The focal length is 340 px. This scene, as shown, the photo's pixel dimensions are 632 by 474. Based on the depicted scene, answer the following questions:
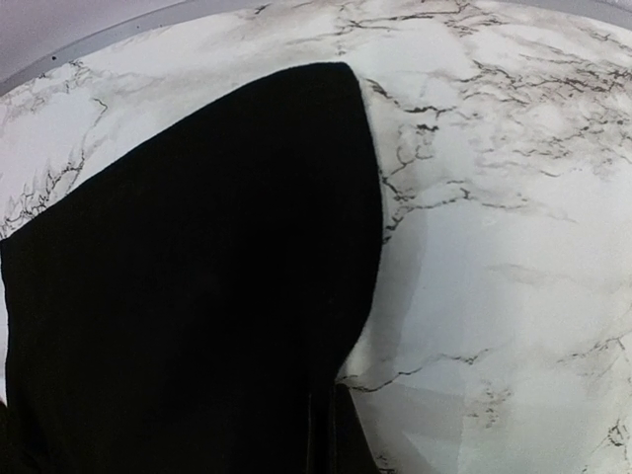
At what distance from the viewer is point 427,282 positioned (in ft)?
0.315

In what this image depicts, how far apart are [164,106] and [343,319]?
0.350 ft

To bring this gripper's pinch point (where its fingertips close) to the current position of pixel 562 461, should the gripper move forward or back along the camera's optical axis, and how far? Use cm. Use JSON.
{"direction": "back", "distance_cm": 1.7}

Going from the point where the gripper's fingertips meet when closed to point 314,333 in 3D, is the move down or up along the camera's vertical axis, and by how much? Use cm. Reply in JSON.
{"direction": "up", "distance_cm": 2.3}

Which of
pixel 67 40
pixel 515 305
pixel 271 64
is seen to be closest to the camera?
pixel 515 305

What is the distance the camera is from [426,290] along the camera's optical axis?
96mm

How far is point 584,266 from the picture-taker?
8.5cm

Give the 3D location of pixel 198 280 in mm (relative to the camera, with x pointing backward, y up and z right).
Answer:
(-105, -15, -35)

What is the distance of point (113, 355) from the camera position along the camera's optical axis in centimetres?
10.9

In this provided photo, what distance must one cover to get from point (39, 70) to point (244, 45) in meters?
0.164

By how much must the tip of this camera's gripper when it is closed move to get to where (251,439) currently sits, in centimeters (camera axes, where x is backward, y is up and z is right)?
(-0.2, -1.5, -1.9)

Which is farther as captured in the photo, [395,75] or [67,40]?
[67,40]

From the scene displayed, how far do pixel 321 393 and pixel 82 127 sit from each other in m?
0.156

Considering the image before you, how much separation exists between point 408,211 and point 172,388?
97mm

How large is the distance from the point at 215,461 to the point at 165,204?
9.2cm

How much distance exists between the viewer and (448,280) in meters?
0.095

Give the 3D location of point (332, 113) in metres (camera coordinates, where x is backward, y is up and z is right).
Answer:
(-0.104, 0.039, 0.008)

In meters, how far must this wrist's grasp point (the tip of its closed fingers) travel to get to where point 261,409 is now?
0.017

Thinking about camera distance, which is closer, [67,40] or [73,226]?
[73,226]

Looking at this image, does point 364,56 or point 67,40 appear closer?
point 364,56

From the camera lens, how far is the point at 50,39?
155 mm

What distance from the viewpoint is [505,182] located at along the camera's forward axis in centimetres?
9.4

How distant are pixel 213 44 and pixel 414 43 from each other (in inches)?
3.15

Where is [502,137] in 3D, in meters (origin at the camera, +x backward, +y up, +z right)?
(-0.095, 0.031, 0.063)

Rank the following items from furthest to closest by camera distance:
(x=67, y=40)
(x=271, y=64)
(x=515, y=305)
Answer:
1. (x=67, y=40)
2. (x=271, y=64)
3. (x=515, y=305)

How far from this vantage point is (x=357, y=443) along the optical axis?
66 mm

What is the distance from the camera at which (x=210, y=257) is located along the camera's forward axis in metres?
0.105
